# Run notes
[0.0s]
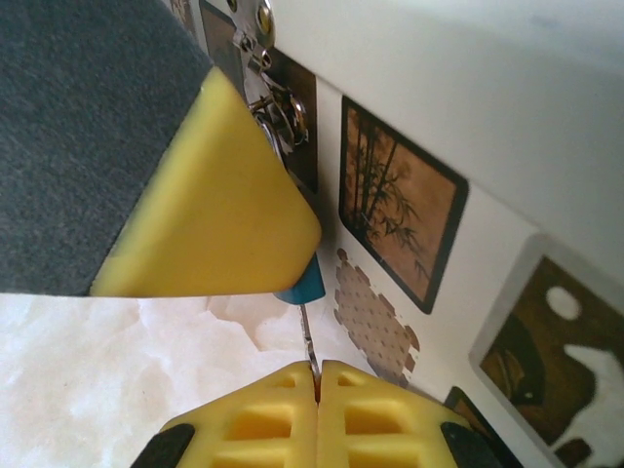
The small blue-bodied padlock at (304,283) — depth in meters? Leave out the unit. 0.082
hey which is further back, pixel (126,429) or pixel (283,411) pixel (126,429)
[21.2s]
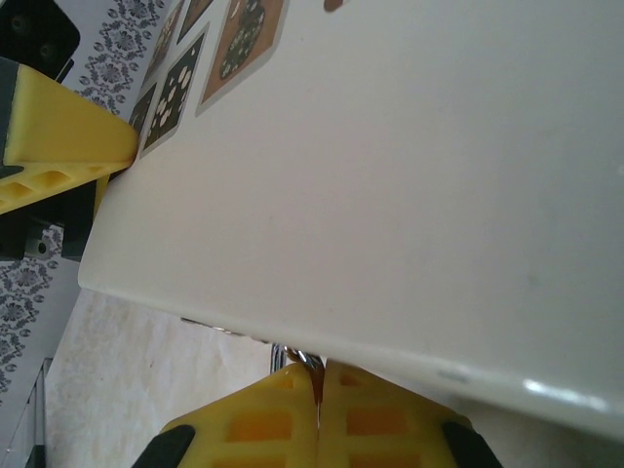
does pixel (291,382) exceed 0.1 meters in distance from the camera No
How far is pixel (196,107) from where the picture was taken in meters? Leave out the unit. 0.100
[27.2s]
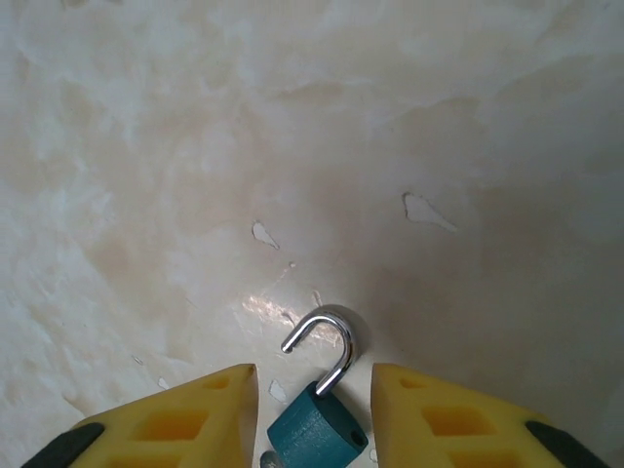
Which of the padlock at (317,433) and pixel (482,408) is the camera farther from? padlock at (317,433)
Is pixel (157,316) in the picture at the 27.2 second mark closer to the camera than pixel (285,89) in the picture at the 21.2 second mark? No
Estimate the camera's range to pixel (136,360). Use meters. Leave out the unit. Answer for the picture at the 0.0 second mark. 0.162
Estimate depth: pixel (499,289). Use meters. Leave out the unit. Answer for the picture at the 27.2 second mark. 0.098
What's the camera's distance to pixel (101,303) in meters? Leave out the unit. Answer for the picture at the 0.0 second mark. 0.187
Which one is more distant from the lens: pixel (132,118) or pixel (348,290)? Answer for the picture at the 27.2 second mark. pixel (132,118)
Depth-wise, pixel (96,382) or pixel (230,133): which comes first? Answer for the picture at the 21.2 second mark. pixel (230,133)
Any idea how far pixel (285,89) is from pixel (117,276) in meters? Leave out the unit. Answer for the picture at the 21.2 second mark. 0.076
